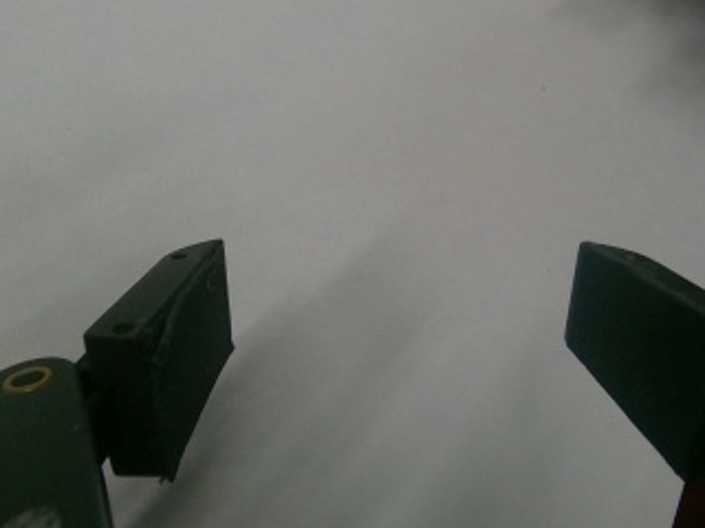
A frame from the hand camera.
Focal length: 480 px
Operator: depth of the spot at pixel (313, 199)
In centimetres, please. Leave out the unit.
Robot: 15.6
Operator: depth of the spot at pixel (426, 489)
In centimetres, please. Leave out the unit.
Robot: 12.5
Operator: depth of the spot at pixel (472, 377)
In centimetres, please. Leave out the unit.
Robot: 14.4
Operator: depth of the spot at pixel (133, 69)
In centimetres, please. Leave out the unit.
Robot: 16.0
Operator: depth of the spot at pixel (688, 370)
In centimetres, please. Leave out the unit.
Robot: 7.3
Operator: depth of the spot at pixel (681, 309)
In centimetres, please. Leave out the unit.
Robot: 7.4
